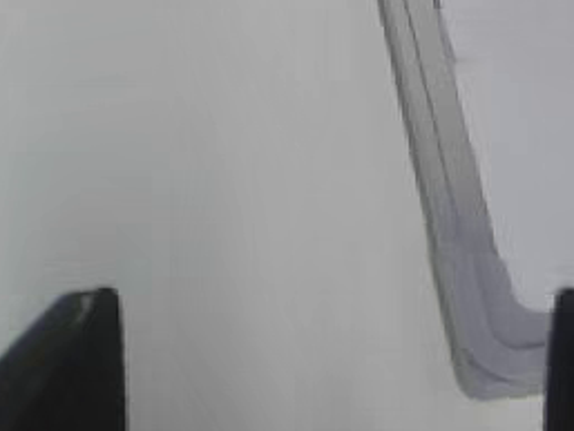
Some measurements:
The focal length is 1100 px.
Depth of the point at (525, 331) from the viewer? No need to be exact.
about 34 cm
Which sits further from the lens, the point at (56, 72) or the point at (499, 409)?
the point at (56, 72)
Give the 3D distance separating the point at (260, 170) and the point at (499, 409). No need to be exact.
about 11 cm
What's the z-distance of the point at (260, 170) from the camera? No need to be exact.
about 38 cm
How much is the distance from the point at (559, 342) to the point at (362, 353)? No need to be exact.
about 24 cm
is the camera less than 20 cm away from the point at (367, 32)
nope
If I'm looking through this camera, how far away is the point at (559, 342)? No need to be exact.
about 11 cm
